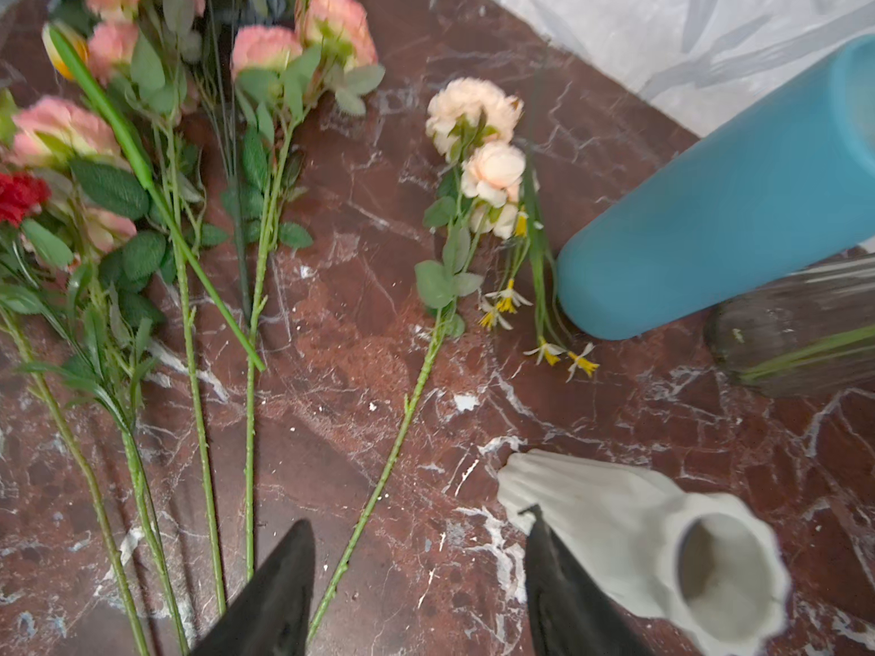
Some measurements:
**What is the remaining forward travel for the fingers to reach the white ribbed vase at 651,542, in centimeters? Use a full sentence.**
The approach-axis offset between the TCP and the white ribbed vase at 651,542 is 3.4 cm.

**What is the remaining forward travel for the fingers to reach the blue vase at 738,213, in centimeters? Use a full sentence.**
The approach-axis offset between the TCP and the blue vase at 738,213 is 12.9 cm.

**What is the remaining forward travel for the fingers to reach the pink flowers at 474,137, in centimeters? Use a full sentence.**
The approach-axis offset between the TCP and the pink flowers at 474,137 is 29.0 cm.

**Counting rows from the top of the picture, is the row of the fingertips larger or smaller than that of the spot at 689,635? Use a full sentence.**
The row number is smaller for the fingertips.

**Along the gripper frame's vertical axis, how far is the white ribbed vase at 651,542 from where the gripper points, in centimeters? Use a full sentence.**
Seen from the wrist camera, the white ribbed vase at 651,542 sits off the gripper axis vertically, at 4.9 cm down.

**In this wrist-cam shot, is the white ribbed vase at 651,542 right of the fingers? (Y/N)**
Y

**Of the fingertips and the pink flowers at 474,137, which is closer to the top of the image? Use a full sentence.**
The pink flowers at 474,137 is nearer the top of the image than the fingertips.

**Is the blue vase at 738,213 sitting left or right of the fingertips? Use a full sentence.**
For alignment with the blue vase at 738,213, the direction of travel is right.

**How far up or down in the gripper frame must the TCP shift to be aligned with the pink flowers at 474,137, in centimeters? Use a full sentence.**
On the wrist cam picture, the pink flowers at 474,137 are away from where the fingers aim, vertically, by 7.3 cm up.

